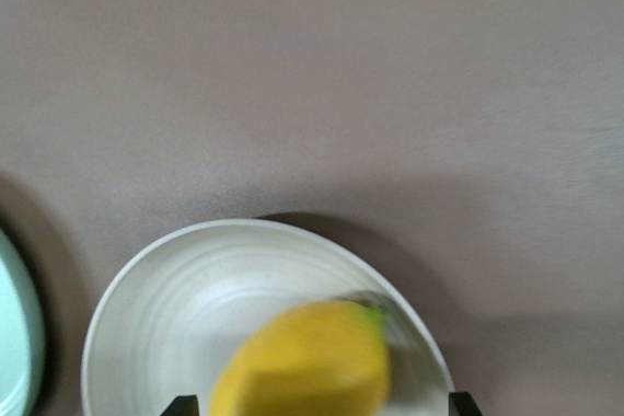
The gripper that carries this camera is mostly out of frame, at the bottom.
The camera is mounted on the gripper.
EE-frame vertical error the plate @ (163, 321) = Up 1.5 centimeters.
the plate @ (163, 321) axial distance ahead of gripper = 5.2 centimeters.
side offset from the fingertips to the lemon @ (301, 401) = Left 0.8 centimeters.
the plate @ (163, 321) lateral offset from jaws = Left 8.4 centimeters.
